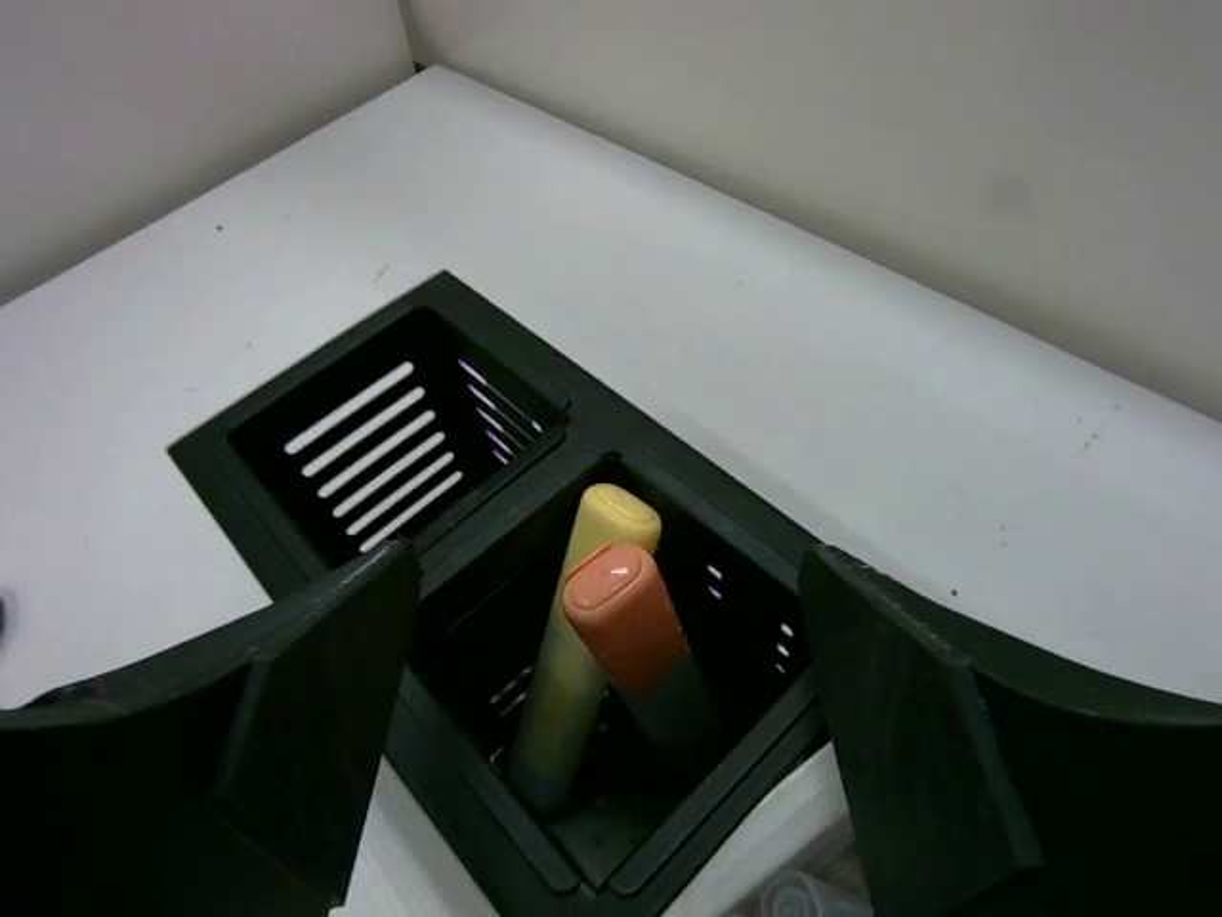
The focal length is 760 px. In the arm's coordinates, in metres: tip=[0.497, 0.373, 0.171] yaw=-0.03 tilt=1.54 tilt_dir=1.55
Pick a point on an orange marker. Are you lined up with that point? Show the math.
Orange marker: pixel (625, 608)
Where the gripper would land if it went straight down: (615, 613)
Gap right in the image ≈ 0.002 m
Gap up in the image ≈ 0.001 m
Image right, in the arm's axes = (cos(yaw), sin(yaw)) = (cos(-0.03), sin(-0.03)) = (1.000, -0.030)
Image up, in the arm's axes = (-sin(yaw), cos(yaw)) = (0.030, 1.000)
Move = gap right * image right + gap up * image up = 0.002 * (1.000, -0.030) + 0.001 * (0.030, 1.000) = (0.002, 0.001) m
Goal = tip + move = (0.497, 0.373) + (0.002, 0.001) = (0.499, 0.374) m
Distance to move = sqrt(0.002^2 + 0.001^2) = 0.002 m
Lined up (within 0.02 m)? 0.002 < 0.02, so yes
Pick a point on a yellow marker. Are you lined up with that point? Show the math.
Yellow marker: pixel (596, 535)
Where the gripper would land if it went straight down: (615, 613)
Gap right in the image ≈ -0.006 m
Gap up in the image ≈ 0.027 m
Image right, in the arm's axes = (cos(yaw), sin(yaw)) = (cos(-0.03), sin(-0.03)) = (1.000, -0.030)
Image up, in the arm's axes = (-sin(yaw), cos(yaw)) = (0.030, 1.000)
Move = gap right * image right + gap up * image up = -0.006 * (1.000, -0.030) + 0.027 * (0.030, 1.000) = (-0.005, 0.027) m
Goal = tip + move = (0.497, 0.373) + (-0.005, 0.027) = (0.492, 0.400) m
Distance to move = sqrt((-0.005)^2 + 0.027^2) = 0.027 m
Lined up (within 0.02 m)? 0.027 >= 0.02, so no
